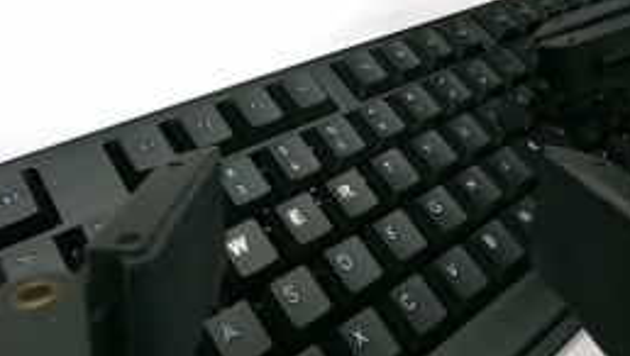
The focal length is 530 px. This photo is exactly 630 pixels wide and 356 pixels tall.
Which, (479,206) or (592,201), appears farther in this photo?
(479,206)

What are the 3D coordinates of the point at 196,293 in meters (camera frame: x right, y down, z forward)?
(-0.018, 0.018, 0.084)

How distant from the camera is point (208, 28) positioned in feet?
0.725

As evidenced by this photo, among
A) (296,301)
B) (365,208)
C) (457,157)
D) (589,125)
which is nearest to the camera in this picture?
(296,301)

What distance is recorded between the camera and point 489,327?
15.4cm

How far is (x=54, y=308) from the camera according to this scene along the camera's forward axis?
6.4 centimetres

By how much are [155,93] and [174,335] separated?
135mm

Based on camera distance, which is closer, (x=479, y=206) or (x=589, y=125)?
(x=479, y=206)

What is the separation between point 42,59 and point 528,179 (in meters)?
0.180

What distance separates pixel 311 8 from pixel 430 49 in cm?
6.5

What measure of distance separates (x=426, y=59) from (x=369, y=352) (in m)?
0.121

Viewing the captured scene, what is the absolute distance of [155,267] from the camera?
68 mm

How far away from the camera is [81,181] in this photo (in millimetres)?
148

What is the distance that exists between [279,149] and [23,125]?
8.4cm

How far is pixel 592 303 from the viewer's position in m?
0.083

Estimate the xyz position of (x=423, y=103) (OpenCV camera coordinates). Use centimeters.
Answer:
(4.0, -2.8, 19.4)

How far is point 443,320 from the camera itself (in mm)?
152

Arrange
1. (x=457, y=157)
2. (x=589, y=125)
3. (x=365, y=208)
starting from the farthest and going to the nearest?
(x=589, y=125), (x=457, y=157), (x=365, y=208)

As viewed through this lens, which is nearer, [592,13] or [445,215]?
[445,215]

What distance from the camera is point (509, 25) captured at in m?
0.236

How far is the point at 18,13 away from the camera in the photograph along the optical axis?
0.200 metres

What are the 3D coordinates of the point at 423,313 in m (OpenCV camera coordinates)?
(0.031, 0.038, 0.150)

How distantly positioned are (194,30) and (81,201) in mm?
100
